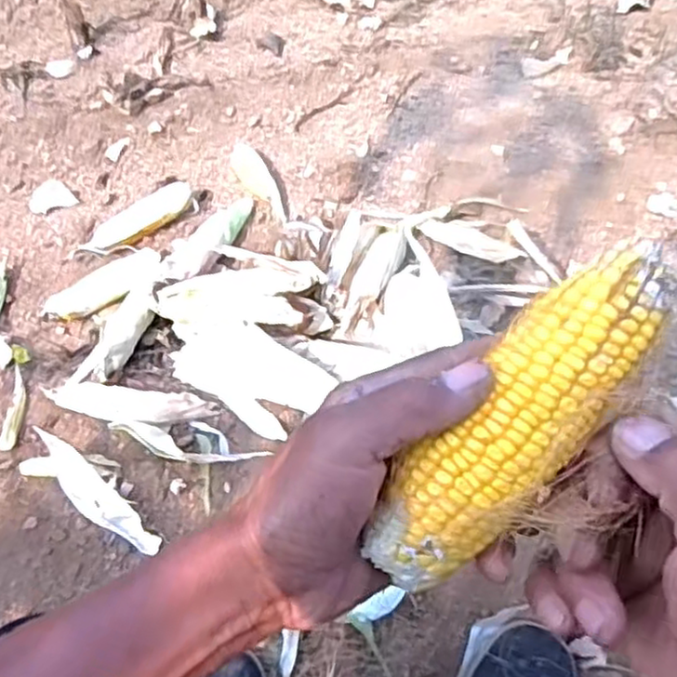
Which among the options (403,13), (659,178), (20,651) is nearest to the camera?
(20,651)

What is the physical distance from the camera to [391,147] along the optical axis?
120.3 centimetres

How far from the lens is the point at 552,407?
27.0 cm

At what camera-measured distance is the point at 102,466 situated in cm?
81.7

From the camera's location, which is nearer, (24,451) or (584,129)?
(24,451)

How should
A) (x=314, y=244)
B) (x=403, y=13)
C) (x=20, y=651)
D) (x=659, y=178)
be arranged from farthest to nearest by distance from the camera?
1. (x=403, y=13)
2. (x=659, y=178)
3. (x=314, y=244)
4. (x=20, y=651)

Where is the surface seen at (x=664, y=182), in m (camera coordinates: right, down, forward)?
(0.520, -0.249, 1.226)

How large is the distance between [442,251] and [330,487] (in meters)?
0.888

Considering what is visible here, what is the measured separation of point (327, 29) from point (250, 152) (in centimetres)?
36.3

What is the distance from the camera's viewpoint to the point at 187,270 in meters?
1.017

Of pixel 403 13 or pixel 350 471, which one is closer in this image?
pixel 350 471

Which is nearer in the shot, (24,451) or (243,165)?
(24,451)

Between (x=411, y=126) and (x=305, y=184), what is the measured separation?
220mm

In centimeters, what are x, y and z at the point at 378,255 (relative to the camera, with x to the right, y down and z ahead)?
(5.2, -11.6, 101.6)

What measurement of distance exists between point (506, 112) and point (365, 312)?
49.7 centimetres

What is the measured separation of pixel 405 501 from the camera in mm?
283

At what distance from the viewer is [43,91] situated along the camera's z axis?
1.263 meters

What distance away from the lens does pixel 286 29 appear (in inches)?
54.93

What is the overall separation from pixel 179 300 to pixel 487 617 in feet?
1.855

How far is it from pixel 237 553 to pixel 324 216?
896mm

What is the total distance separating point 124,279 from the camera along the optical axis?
1.029m

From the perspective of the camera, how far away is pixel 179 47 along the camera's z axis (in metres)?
1.353

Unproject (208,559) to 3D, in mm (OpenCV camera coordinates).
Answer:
(-52, 89, 270)
